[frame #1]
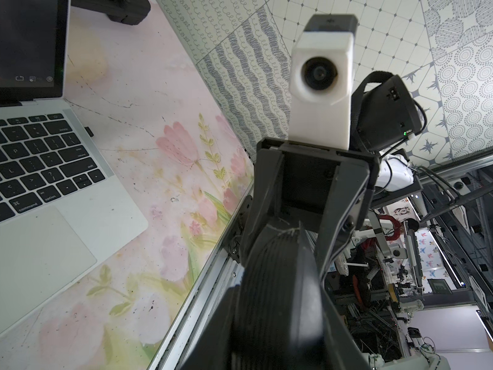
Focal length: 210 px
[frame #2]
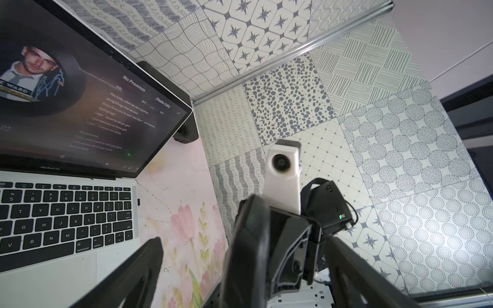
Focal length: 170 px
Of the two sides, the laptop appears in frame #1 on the left.
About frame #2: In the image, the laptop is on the left.
